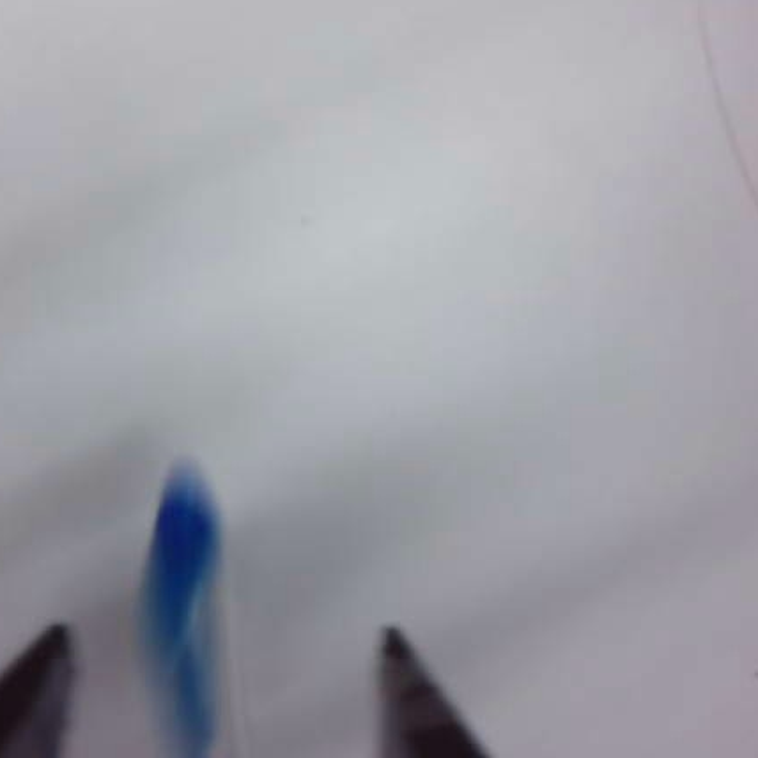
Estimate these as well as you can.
Question: How far must the jaws travel forward to reach the level of the cap at column 185, row 588 in centimeters? Reply in plain English.
Answer: Estimated 4.5cm.

Question: To center the gripper on the cap at column 185, row 588, go left or right? Reply in plain English.
Answer: Easy: left.

